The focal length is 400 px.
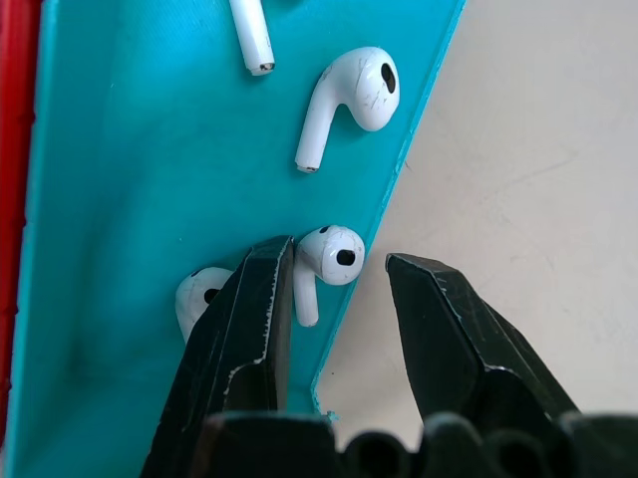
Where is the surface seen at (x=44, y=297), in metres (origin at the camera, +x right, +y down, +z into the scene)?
(-0.046, 0.010, 0.067)

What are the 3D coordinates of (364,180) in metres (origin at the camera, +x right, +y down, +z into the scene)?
(0.013, -0.015, 0.099)

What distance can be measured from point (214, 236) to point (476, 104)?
2.93 inches

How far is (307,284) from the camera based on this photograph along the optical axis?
0.10m

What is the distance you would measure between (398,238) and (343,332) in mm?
31

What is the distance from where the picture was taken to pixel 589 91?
0.11 metres

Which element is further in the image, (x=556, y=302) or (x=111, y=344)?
(x=556, y=302)

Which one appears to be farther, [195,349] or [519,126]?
[519,126]

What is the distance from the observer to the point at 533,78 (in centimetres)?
10.3

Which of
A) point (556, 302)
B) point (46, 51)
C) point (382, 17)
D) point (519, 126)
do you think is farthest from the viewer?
point (556, 302)

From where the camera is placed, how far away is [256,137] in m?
0.09

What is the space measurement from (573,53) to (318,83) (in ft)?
0.23

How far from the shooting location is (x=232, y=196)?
0.305 ft

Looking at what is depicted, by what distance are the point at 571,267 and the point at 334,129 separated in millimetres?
95

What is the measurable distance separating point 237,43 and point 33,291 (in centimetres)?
6.1

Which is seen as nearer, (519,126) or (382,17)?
(382,17)

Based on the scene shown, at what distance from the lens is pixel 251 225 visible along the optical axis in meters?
0.10

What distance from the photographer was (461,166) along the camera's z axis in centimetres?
10.7

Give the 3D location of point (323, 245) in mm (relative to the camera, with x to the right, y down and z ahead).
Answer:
(2, 2, 95)

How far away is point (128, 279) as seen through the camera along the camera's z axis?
9.4cm

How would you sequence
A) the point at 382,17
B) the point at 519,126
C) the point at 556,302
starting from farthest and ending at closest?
the point at 556,302 > the point at 519,126 > the point at 382,17

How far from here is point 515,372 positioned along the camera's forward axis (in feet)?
0.20

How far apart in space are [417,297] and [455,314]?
20 millimetres
